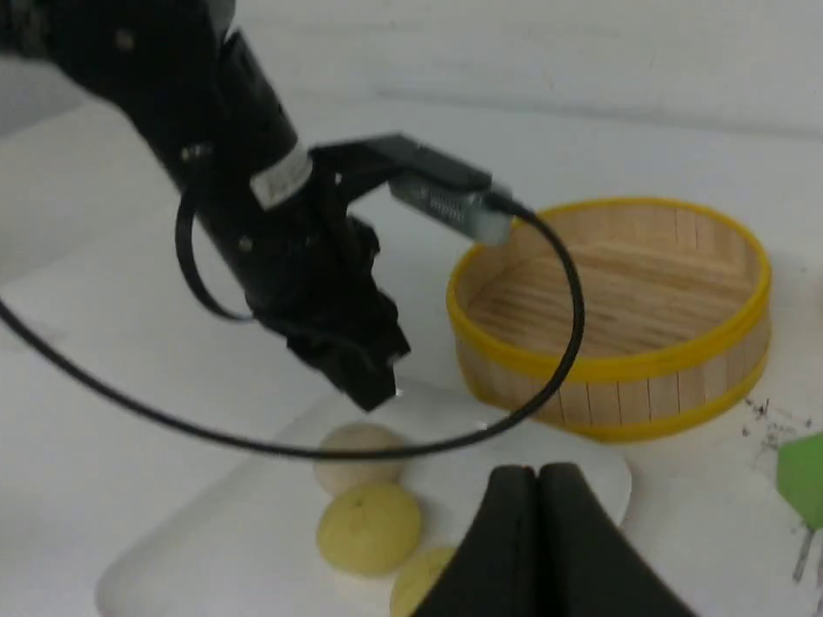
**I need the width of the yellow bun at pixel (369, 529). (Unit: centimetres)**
5.3 centimetres

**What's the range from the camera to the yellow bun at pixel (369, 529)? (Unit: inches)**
15.8 inches

